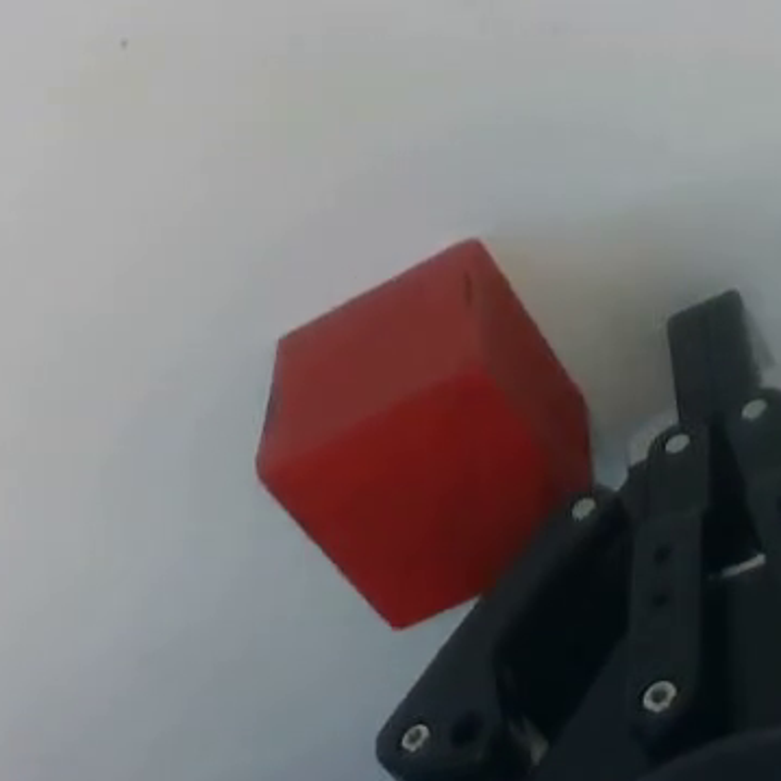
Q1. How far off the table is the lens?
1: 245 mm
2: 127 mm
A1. 1

